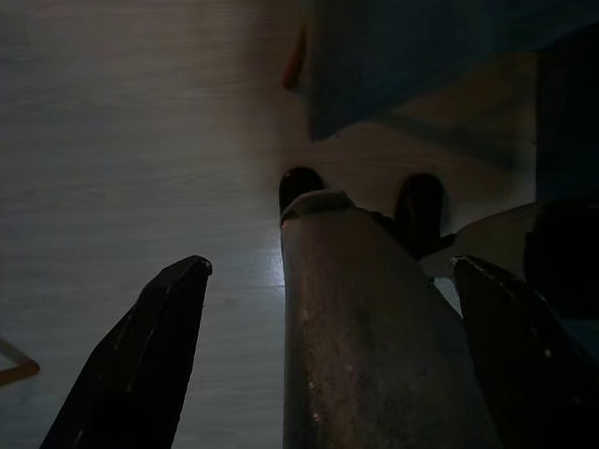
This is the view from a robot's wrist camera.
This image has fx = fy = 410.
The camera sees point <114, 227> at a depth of 65.0 cm.
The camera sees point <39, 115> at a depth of 60.1 cm.
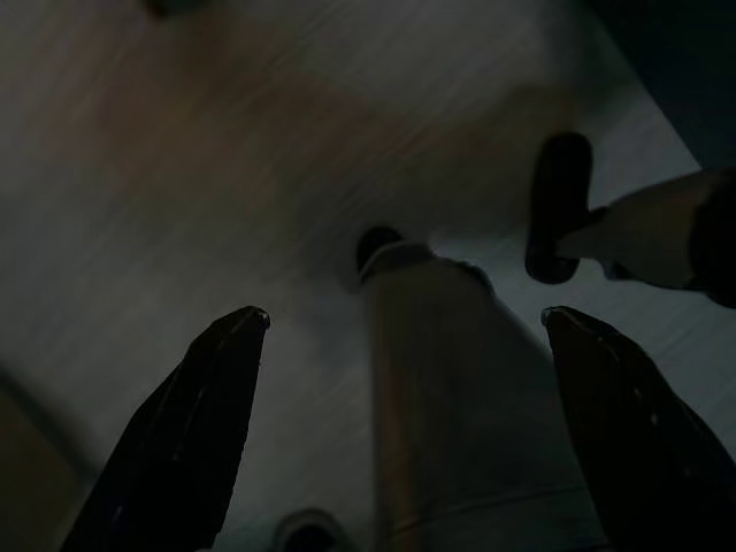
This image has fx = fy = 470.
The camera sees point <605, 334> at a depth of 9.1 cm.
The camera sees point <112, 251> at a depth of 55.7 cm.
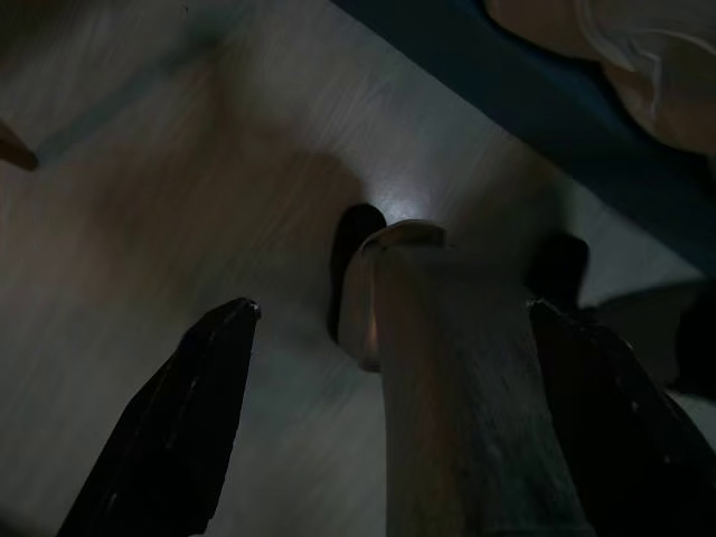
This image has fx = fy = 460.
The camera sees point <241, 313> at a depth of 10.0 cm.
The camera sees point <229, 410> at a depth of 8.9 cm.
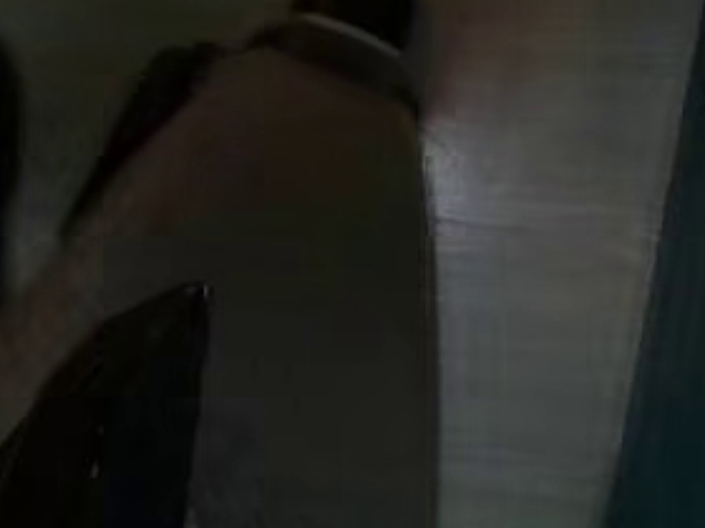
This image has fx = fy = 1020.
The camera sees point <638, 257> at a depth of 57.3 cm.
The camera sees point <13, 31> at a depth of 56.8 cm.
